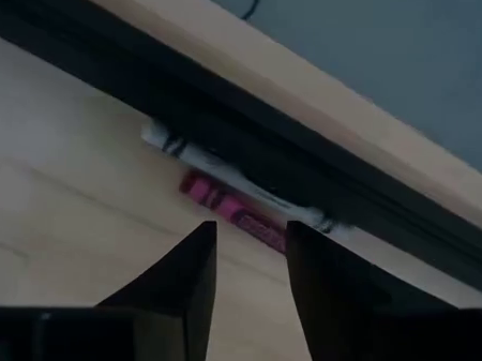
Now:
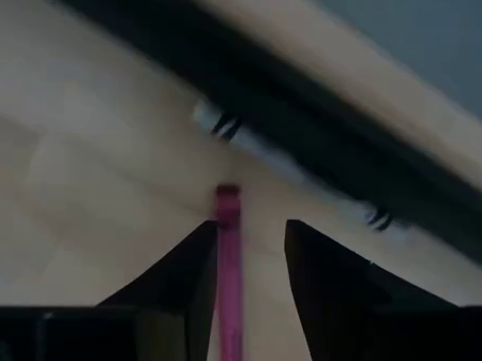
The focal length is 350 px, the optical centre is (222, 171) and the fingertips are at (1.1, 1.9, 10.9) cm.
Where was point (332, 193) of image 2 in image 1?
[279, 201]
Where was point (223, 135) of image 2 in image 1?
[171, 153]
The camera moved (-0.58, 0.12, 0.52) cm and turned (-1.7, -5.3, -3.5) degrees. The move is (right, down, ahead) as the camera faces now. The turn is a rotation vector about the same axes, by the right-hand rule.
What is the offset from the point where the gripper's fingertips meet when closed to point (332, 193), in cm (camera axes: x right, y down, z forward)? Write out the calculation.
In image 1: (279, 201)
Lens distortion: small
Corrected for the turn = (279, 201) rotated by (1.7, 5.3, 3.5) degrees = (311, 196)
Parallax in x = 311 - 332 = -21 px
Pixels from centre = 311 - 222 = 89 px
Depth = (focal length * move right - pixels from centre * move ahead) / parallax = (350 * (-0.58) - 89 * 0.52) / (-21) = (-203 - 46.28) / (-21) = -249.28 / (-21) = 11.9 cm
Right of the camera = (x - centre x) * depth / focal length = (332 - 222) * 11.9 / 350 = 3.7 cm
Down from the camera = (y - centre y) * depth / focal length = (193 - 171) * 11.9 / 350 = 0.7 cm
Offset = (right, down, depth) - fingertips = (3.7, 0.7, 11.9) - (1.1, 1.9, 10.9) = (2.6, -1.2, 1.0) cm
Would closing now pinch that exact spot? maybe
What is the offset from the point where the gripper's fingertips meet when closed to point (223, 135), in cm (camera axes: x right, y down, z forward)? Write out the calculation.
In image 1: (171, 153)
Lens distortion: small
Corrected for the turn = (171, 153) rotated by (1.7, 5.3, 3.5) degrees = (205, 141)
Parallax in x = 205 - 223 = -18 px
Pixels from centre = 205 - 222 = -17 px
Depth = (focal length * move right - pixels from centre * move ahead) / parallax = (350 * (-0.58) - (-17) * 0.52) / (-18) = (-203 - (-8.84)) / (-18) = -194.16 / (-18) = 10.8 cm
Right of the camera = (x - centre x) * depth / focal length = (223 - 222) * 10.8 / 350 = 0.0 cm
Down from the camera = (y - centre y) * depth / focal length = (135 - 171) * 10.8 / 350 = -1.1 cm
Offset = (right, down, depth) - fingertips = (0.0, -1.1, 10.8) - (1.1, 1.9, 10.9) = (-1.1, -3.0, -0.1) cm
Would closing now pinch that exact spot? no
